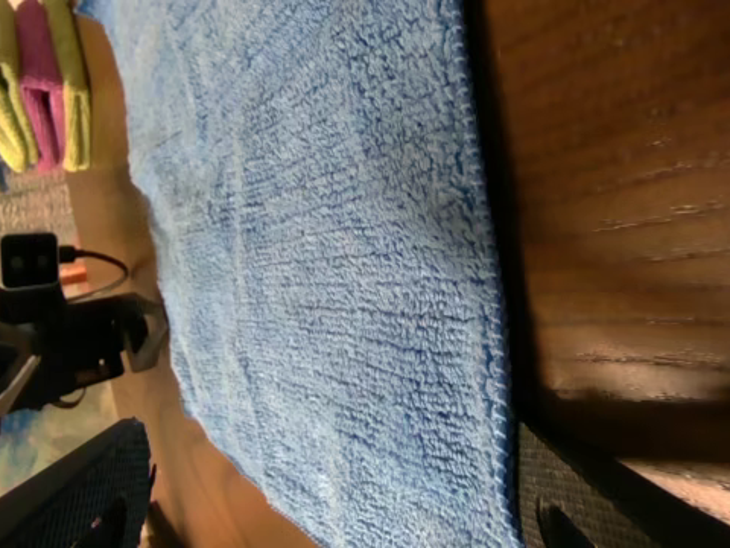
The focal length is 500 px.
- Can you tell if the cloth at pixel [317, 229] is closer to the camera than point [464, 445]? (yes/no)
= No
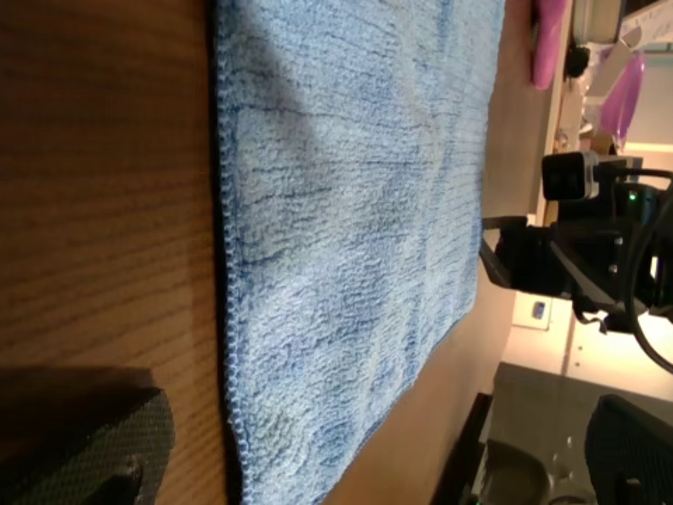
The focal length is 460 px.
- Can you tell if point [582, 170] is closer to the camera than point [403, 299]? (yes/no)
= No
